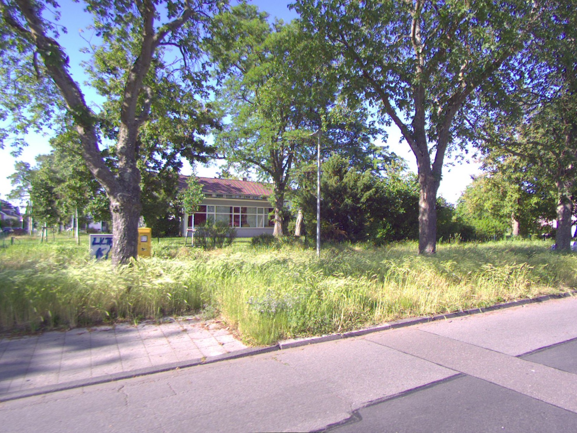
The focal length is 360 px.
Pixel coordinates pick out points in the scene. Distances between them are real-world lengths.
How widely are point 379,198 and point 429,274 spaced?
553 inches

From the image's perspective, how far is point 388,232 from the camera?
882 inches

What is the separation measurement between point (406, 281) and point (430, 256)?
4.44 ft

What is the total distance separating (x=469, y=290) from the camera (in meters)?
7.59

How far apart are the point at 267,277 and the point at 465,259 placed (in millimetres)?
5150

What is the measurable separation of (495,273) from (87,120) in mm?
8900

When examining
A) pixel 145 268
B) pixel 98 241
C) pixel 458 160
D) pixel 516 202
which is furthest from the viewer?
pixel 516 202

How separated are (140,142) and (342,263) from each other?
9.78 metres

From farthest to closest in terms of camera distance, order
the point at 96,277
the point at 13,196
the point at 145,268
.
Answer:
the point at 13,196, the point at 145,268, the point at 96,277

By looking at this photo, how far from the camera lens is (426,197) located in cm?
1057

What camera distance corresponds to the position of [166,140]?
41.9 feet

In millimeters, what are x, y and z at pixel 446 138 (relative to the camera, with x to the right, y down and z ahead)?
(5318, -2530, 11910)

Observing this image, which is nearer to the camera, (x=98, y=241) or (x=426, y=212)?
(x=426, y=212)

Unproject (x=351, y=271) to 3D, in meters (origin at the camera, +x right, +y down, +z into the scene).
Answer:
(1.32, 1.11, 7.46)

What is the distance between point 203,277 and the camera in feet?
21.5

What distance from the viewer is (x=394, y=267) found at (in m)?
8.06

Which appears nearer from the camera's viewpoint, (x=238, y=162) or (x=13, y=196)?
(x=238, y=162)

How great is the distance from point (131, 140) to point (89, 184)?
9.16 m

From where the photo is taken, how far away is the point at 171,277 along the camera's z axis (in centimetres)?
644

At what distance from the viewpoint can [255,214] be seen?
4251 cm

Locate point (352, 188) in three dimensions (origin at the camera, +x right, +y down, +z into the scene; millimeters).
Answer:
(3744, -1561, 20767)

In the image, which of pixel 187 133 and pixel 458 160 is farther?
pixel 458 160

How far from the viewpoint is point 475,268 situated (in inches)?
318
